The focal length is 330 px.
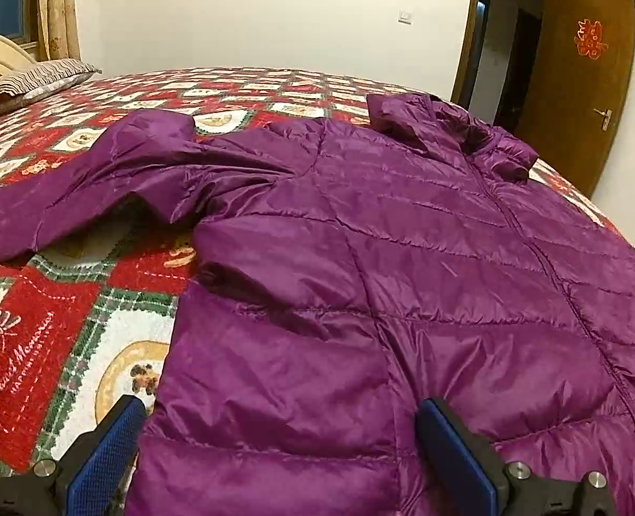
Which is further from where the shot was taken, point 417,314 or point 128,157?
point 128,157

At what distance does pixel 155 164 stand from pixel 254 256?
0.330ft

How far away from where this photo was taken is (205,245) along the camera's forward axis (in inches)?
5.65

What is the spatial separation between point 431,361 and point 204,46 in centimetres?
225.1

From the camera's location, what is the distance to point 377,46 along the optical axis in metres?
1.831

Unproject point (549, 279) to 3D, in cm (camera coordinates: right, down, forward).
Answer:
(16.8, 0.8, 19.1)

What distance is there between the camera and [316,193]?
0.199 metres

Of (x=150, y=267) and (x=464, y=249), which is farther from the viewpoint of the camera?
(x=464, y=249)

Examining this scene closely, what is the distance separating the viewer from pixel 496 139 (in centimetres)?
37.8

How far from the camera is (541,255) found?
0.218m

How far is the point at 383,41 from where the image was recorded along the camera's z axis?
5.938 feet

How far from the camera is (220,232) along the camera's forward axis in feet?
0.480

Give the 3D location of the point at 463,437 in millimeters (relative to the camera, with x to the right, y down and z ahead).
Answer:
(43, 48, 76)

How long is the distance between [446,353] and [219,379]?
86 mm

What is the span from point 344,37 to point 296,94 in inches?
64.47

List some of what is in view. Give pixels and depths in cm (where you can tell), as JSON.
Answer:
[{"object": "striped pillow", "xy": [28, 85]}, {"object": "purple quilted jacket", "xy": [410, 268], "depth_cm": 16.1}]

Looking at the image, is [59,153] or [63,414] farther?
[59,153]

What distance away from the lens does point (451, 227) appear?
0.213 metres
